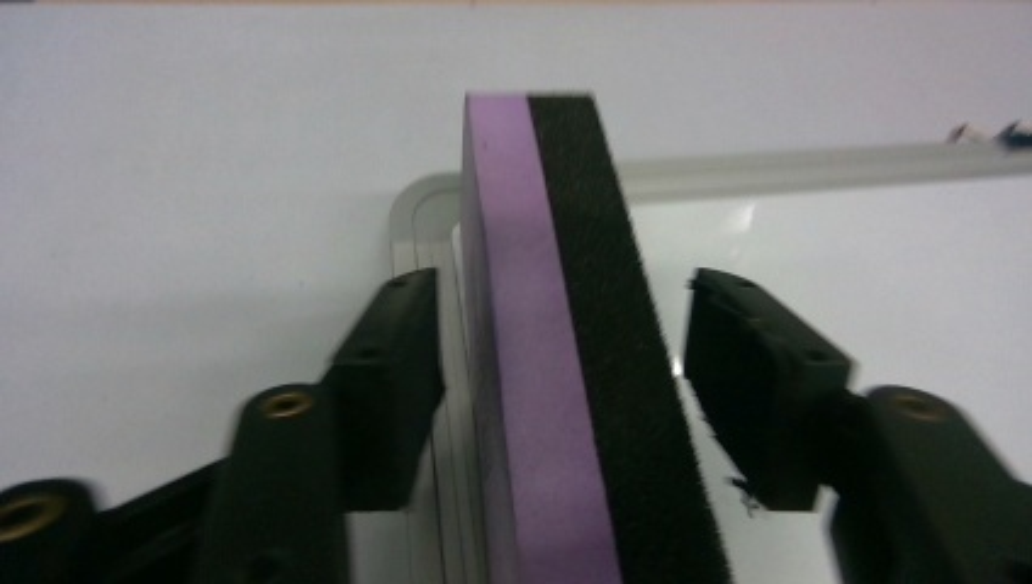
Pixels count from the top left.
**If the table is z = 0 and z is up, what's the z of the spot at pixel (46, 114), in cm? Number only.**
0.0

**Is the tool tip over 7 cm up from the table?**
No

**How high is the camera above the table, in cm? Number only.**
13.2

